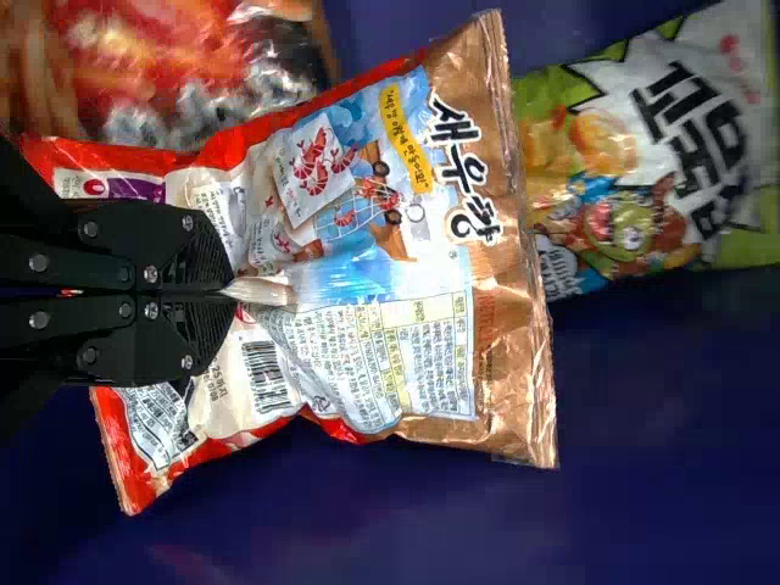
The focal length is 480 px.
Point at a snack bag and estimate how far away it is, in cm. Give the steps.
Location: (648, 137)
Edges: (634, 38), (674, 266)
Span in pixels = √((674 − 634)² + (266 − 38)²) = 231 px
Actual span ≈ 13.7 cm
Depth = focal length × actual span ÷ span in pixels = 480 × 13.7 ÷ 231 = 28.5 cm
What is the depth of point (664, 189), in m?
0.273
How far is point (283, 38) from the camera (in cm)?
25.6
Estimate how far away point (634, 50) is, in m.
0.276
